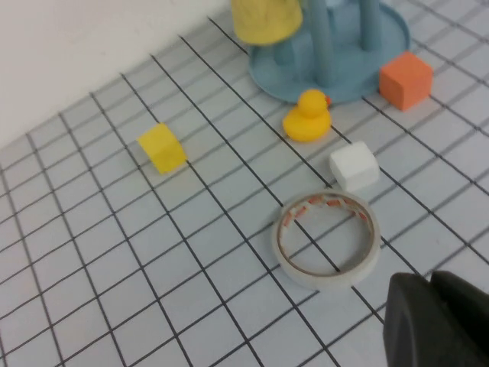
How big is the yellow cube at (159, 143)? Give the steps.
Real size: about 4.8 cm
Opposite edges: (150, 130), (176, 167)
Size in pixels = sqrt((176 - 150)^2 + (167 - 130)^2) = 45 px
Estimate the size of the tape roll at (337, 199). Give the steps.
Real size: about 9.0 cm
Opposite edges: (273, 247), (379, 232)
Size in pixels = sqrt((379 - 273)^2 + (247 - 232)^2) = 107 px
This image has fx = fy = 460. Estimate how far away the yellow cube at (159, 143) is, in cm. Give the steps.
Depth = focal length * real size / size in pixels = 460 * 4.8 / 45 = 49.1 cm
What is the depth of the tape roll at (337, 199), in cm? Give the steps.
Depth = focal length * real size / size in pixels = 460 * 9.0 / 107 = 38.7 cm
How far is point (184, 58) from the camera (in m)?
0.62
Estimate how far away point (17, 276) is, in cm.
47.4
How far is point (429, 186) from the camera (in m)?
0.42
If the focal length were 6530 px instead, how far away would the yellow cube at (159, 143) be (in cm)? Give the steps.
Depth = focal length * real size / size in pixels = 6530 * 4.8 / 45 = 696.5 cm
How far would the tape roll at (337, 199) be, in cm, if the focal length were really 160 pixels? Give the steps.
Depth = focal length * real size / size in pixels = 160 * 9.0 / 107 = 13.5 cm
